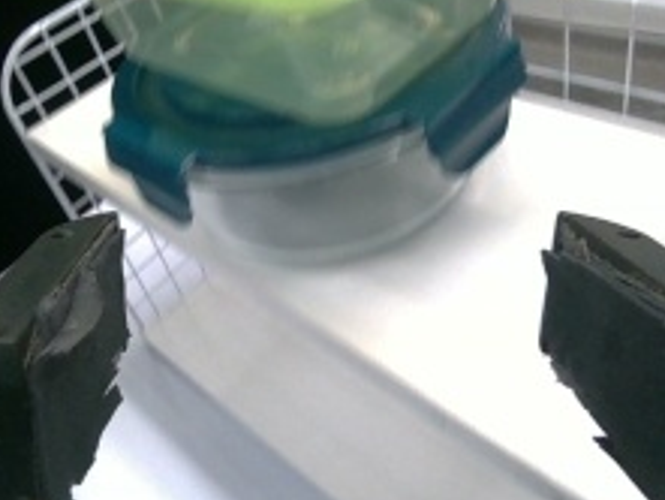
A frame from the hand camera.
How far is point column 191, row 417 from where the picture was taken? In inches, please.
18.0 inches from the camera.
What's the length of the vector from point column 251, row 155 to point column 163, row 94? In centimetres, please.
Approximately 5.6 centimetres.
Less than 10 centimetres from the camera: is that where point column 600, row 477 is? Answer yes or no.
no
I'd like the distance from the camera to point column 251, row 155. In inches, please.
That's 7.6 inches.
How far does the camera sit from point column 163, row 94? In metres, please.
Its depth is about 0.225 metres.
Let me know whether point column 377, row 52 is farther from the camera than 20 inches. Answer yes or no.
no
